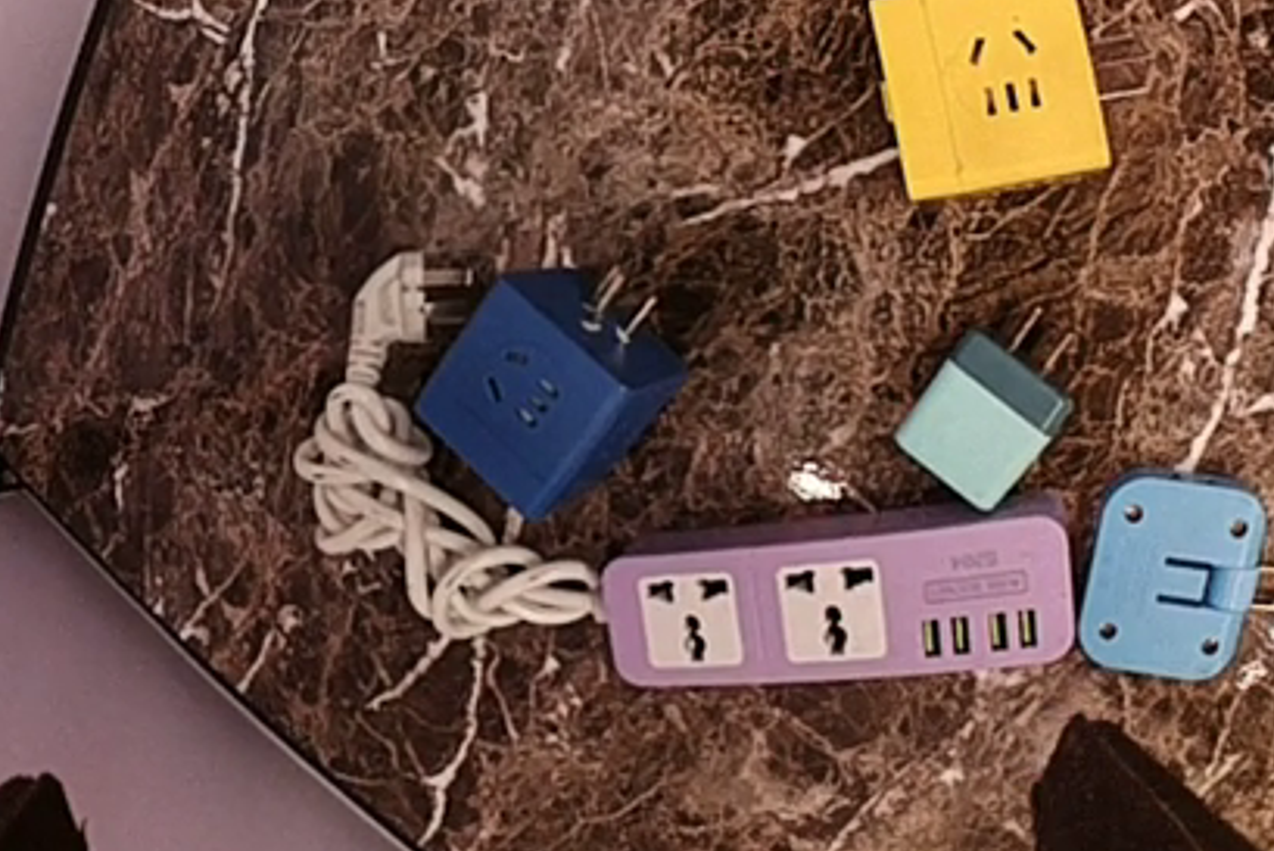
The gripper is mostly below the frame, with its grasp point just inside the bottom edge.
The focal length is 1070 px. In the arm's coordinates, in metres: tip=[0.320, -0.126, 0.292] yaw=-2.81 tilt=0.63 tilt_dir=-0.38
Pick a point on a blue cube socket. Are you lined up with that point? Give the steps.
Blue cube socket: pixel (543, 391)
Where the gripper would land if lowered straight down: (910, 432)
Offset right in the image ~ -0.111 m
Offset up in the image ~ 0.014 m
Image right, in the arm's axes = (cos(yaw), sin(yaw)) = (cos(-2.81), sin(-2.81)) = (-0.946, -0.326)
Image up, in the arm's axes = (-sin(yaw), cos(yaw)) = (0.326, -0.946)
Move = offset right * image right + offset up * image up = -0.111 * (-0.946, -0.326) + 0.014 * (0.326, -0.946) = (0.110, 0.023) m
New position = tip + move = (0.320, -0.126) + (0.110, 0.023) = (0.430, -0.103) m
Distance to move = sqrt(0.110**2 + 0.023**2) = 0.112 m
Lined up (within 0.02 m)? 0.112 >= 0.02, so no
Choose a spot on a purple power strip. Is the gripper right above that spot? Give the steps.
Purple power strip: pixel (904, 593)
Where the gripper would land if lowered straight down: (910, 432)
Offset right in the image ~ 0.001 m
Offset up in the image ~ -0.051 m
Image right, in the arm's axes = (cos(yaw), sin(yaw)) = (cos(-2.81), sin(-2.81)) = (-0.946, -0.326)
Image up, in the arm's axes = (-sin(yaw), cos(yaw)) = (0.326, -0.946)
Move = offset right * image right + offset up * image up = 0.001 * (-0.946, -0.326) + (-0.051) * (0.326, -0.946) = (-0.018, 0.048) m
New position = tip + move = (0.320, -0.126) + (-0.018, 0.048) = (0.302, -0.078) m
Distance to move = sqrt((-0.018)**2 + 0.048**2) = 0.051 m
Lined up (within 0.02 m)? 0.051 >= 0.02, so no
